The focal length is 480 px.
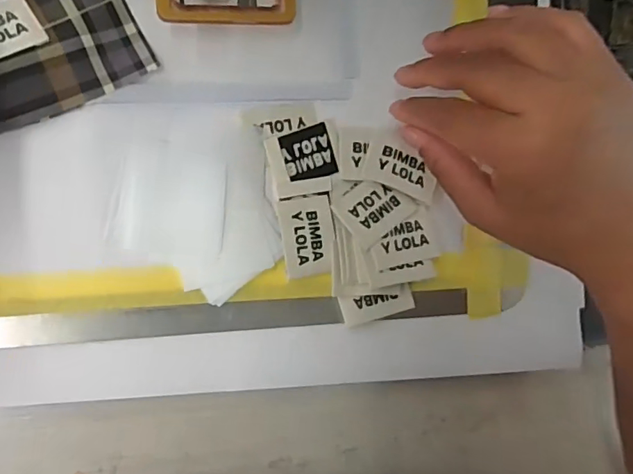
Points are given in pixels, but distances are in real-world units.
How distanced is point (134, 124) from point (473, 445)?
0.313 meters

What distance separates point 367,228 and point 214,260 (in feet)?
0.316

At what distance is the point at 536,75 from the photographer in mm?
249

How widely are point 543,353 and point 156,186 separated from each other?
285mm

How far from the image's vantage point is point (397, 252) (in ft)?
1.036

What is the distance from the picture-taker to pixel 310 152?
1.022 ft

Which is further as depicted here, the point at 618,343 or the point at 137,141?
the point at 618,343

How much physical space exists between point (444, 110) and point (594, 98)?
60 millimetres

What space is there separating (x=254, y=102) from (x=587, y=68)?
164mm

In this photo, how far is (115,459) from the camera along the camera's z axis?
269 millimetres

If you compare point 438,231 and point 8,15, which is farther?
point 438,231

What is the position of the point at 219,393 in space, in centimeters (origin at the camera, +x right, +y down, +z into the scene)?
(-6.3, 10.1, 29.7)

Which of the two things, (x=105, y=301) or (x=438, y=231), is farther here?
(x=438, y=231)

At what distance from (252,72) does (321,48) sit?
0.048m

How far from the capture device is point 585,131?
0.822 feet

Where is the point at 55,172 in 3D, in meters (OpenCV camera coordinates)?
(-0.151, -0.038, 0.260)

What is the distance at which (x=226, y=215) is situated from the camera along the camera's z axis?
0.282m

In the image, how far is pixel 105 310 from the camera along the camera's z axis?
262 millimetres

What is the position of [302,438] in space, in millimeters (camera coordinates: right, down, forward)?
(-11, 135, 317)

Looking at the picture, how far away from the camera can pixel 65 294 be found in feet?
0.836

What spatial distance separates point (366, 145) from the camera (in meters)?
0.322
